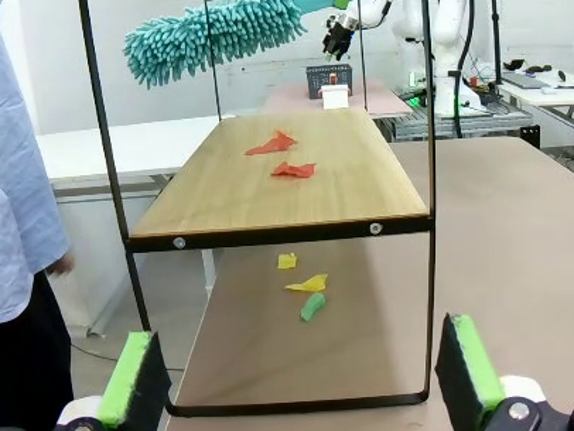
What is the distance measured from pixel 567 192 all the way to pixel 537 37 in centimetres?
314.0

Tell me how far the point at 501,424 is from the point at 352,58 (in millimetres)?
3175

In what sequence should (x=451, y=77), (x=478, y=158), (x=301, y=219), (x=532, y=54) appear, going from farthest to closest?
(x=532, y=54) → (x=451, y=77) → (x=478, y=158) → (x=301, y=219)

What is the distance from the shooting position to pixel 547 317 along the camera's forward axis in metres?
0.45

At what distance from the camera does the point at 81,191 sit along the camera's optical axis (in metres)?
1.27

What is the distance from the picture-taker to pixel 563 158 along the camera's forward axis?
3407 millimetres

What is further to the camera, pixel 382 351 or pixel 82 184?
pixel 82 184

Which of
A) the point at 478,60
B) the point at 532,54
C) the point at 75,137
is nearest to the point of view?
the point at 75,137

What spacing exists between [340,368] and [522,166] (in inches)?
25.31

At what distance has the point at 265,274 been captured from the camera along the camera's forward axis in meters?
0.61

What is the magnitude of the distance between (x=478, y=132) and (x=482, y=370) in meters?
2.00

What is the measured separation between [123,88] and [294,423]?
2563 mm

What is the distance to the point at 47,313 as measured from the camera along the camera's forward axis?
0.63 metres

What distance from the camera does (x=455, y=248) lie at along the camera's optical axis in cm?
61.0

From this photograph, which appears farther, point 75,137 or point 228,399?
point 75,137

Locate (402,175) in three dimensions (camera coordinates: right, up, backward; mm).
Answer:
(89, 30, -385)

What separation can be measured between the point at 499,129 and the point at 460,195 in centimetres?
132.2

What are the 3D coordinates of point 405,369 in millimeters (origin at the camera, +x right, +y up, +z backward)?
(102, -132, -417)

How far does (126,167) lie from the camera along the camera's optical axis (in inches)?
45.18

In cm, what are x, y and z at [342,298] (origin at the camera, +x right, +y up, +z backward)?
(6.0, -8.9, -53.9)

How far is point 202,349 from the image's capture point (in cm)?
47.4

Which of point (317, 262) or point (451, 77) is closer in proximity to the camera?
point (317, 262)

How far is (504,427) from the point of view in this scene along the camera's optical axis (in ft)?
0.30
